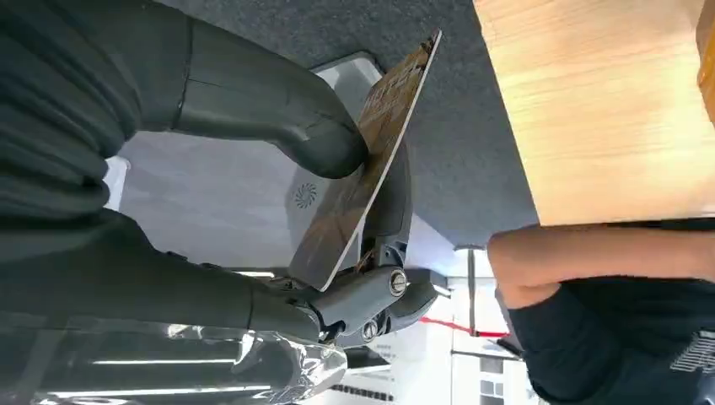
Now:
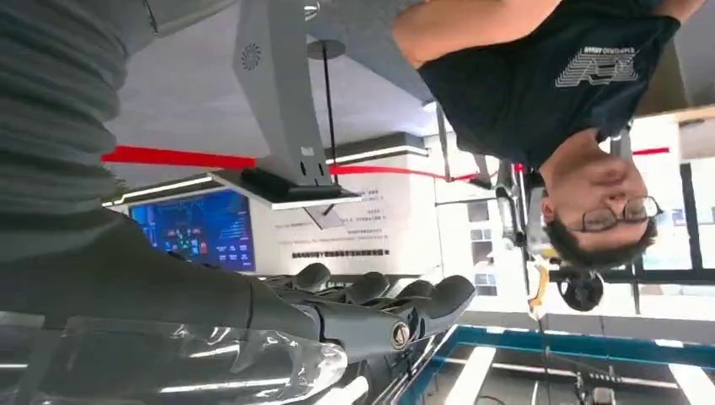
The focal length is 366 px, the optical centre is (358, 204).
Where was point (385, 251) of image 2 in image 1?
[389, 397]
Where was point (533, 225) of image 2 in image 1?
out of view
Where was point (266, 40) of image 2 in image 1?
[325, 184]
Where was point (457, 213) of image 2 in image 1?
[470, 364]
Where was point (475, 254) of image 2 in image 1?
out of view
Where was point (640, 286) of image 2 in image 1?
out of view
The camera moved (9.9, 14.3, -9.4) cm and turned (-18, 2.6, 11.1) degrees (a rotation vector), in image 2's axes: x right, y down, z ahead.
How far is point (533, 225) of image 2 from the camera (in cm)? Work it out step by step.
Match in image 1: out of view, so can't triangulate
Depth by eye ≈ 176.8 cm
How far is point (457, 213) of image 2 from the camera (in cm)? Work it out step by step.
Match in image 1: (470, 364)
Lens distortion: small
Corrected for the turn = (470, 364) rotated by (18, -2.6, -11.1) degrees = (460, 219)
Parallax in y = 219 - 213 = 6 px, too small to triangulate
Depth by eye ≈ 584.6 cm
